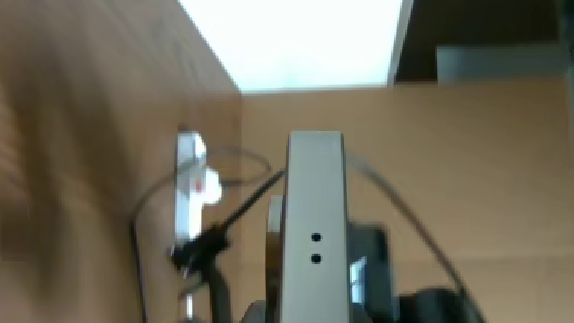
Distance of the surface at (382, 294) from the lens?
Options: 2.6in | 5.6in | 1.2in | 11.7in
11.7in
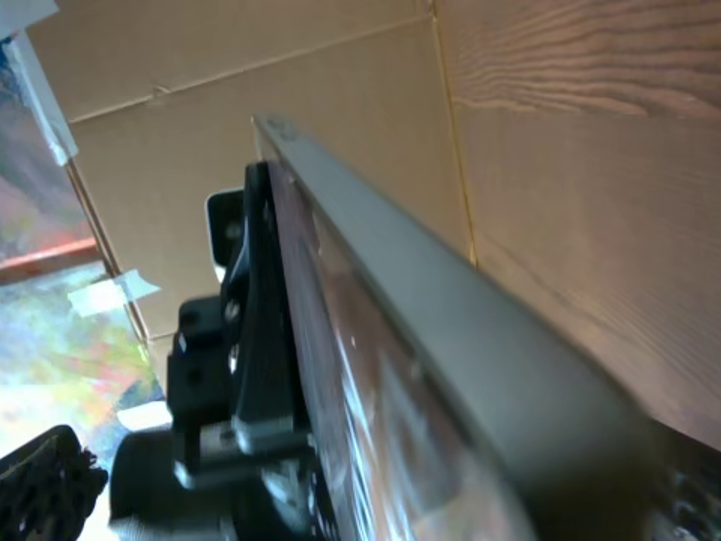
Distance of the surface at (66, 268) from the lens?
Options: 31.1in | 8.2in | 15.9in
31.1in
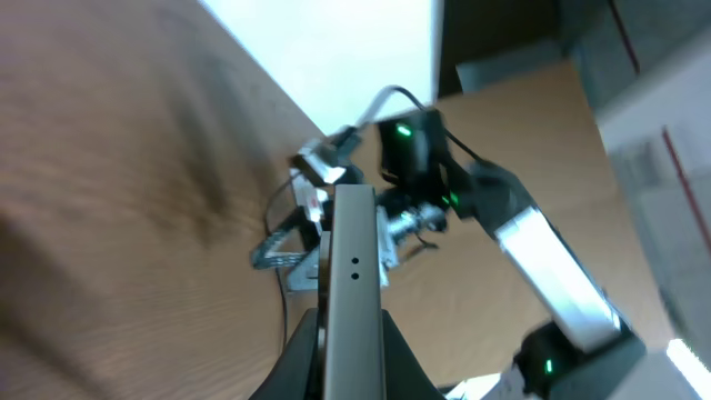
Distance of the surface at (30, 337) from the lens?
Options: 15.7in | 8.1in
8.1in
